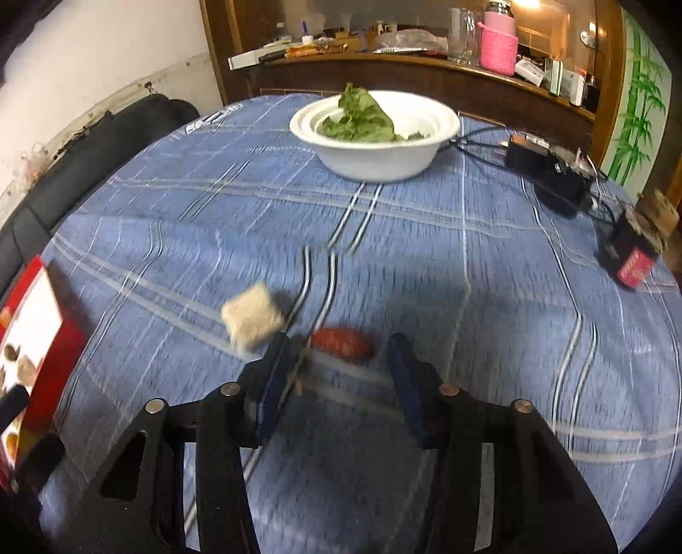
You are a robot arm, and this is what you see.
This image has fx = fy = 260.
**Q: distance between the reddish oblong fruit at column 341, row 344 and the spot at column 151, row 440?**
8.9 cm

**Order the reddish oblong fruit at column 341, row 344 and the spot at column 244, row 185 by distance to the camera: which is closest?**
the reddish oblong fruit at column 341, row 344

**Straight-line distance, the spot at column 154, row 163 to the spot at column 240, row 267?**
34.3 cm

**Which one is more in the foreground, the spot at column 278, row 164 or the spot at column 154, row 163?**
the spot at column 278, row 164

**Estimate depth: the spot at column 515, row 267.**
13.3 cm

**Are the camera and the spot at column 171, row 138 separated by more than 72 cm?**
nope

